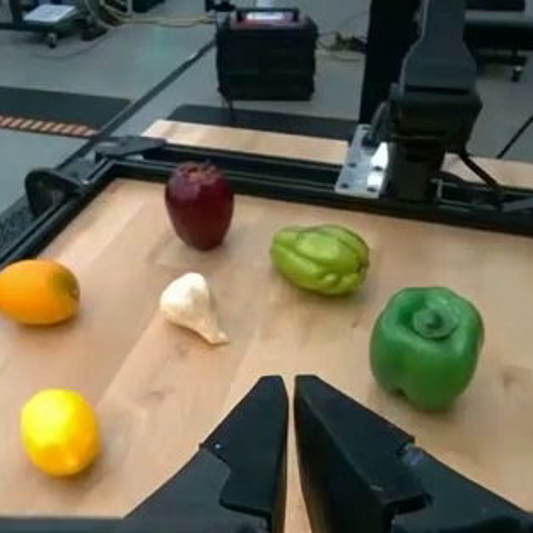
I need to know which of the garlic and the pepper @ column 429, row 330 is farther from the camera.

the garlic

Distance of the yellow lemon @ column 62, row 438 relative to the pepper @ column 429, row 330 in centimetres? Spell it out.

twenty-six centimetres

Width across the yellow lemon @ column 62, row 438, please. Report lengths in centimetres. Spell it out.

five centimetres

